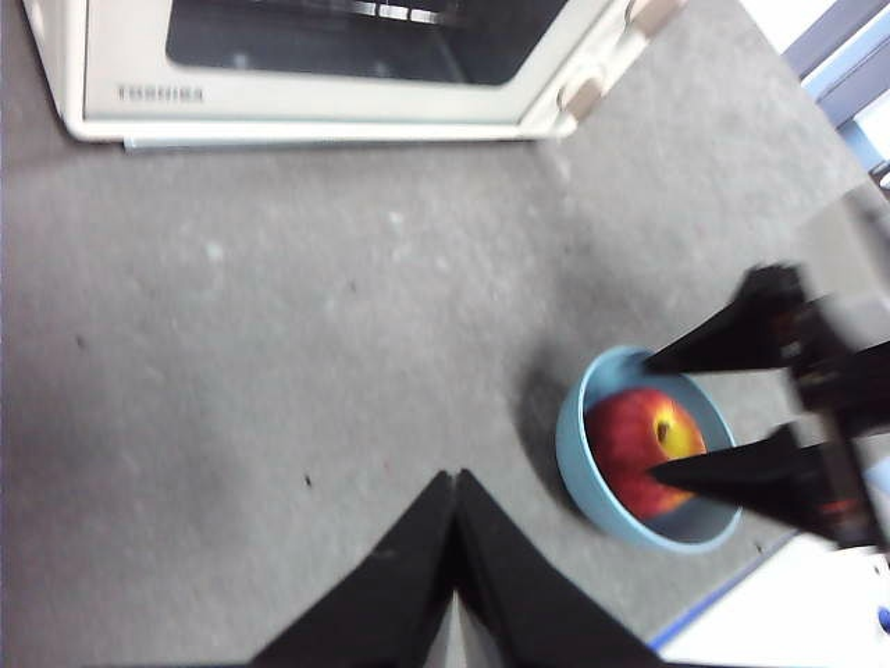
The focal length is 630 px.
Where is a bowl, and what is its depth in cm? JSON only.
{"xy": [700, 525], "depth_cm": 36.3}
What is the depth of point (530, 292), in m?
0.462
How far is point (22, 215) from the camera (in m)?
0.314
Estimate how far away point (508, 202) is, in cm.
49.8
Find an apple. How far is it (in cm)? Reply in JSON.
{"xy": [637, 430], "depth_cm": 35.9}
